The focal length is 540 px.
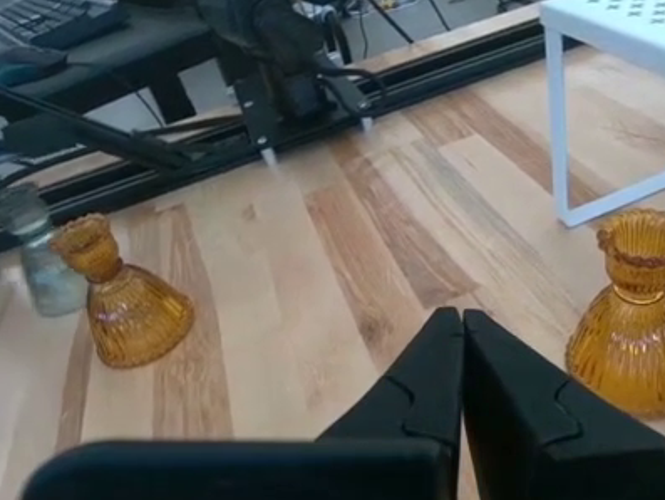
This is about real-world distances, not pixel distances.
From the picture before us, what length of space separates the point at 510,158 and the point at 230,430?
0.302 m

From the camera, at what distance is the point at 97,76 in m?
0.753

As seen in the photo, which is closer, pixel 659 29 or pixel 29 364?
pixel 659 29

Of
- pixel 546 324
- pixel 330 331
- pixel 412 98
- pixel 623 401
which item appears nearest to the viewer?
pixel 623 401

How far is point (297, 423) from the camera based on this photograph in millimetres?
306

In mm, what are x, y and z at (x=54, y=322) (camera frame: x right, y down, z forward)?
(-208, 55, 446)

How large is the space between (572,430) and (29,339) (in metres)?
0.457

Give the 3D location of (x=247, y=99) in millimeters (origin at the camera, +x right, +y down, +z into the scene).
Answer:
(-87, -158, 584)

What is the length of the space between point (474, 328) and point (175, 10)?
92.3 centimetres

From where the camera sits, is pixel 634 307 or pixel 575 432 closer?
pixel 575 432

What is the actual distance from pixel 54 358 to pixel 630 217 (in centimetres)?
38.6

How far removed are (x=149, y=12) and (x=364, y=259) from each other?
2.350 ft

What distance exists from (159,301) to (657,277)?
307 mm

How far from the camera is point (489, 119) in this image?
1.654 ft

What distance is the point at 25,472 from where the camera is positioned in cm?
33.9

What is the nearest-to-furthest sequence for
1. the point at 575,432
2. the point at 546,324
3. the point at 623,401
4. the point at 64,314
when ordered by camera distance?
the point at 575,432, the point at 623,401, the point at 546,324, the point at 64,314

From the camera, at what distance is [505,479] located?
70mm

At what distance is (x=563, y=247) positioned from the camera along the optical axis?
347mm

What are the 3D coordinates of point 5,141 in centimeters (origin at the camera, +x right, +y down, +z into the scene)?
(-23.9, -8.0, 43.6)

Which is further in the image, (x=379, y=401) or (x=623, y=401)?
(x=623, y=401)

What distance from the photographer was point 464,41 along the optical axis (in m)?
0.627

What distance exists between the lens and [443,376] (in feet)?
0.240

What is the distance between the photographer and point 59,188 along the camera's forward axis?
59.1cm
